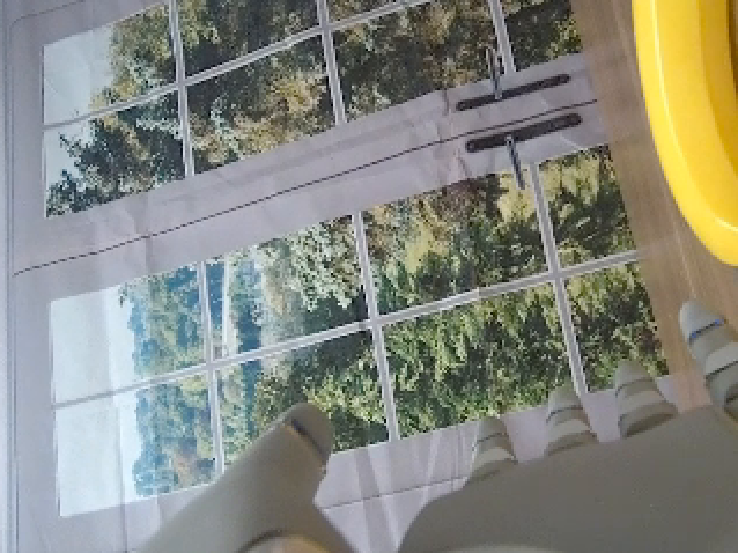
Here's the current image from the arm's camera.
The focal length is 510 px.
Along the viewing direction, how far away is the surface at <579, 352>?
[1] 48 cm
[2] 88 cm
[3] 161 cm
Answer: 1
Which is nearest the camera out of the banana at <704, 93> and the surface at <86, 489>?
[1] the surface at <86, 489>
[2] the banana at <704, 93>
Answer: 2
Judge whether the surface at <466, 264> lies more than 30 cm away from the camera.
[1] Yes
[2] No
Answer: 1
What's the extra depth of the surface at <239, 24> beyond the surface at <392, 146>?
[1] 19 cm
[2] 11 cm
Answer: 2
Quick one: depth of the surface at <283, 75>?
[1] 126 cm
[2] 67 cm
Answer: 2
Any idea how far the surface at <86, 489> is from the banana at <704, 93>?
[1] 114 cm
[2] 70 cm
[3] 186 cm
Answer: 2
Straight-line distance, the surface at <433, 142> to the surface at <466, 264>?
[1] 7 cm
[2] 13 cm
[3] 3 cm
[4] 2 cm
Answer: 2
Estimate how far the surface at <283, 75> lies from the surface at <392, 146> in the physical scene.
[1] 30 cm
[2] 10 cm
[3] 17 cm
Answer: 3
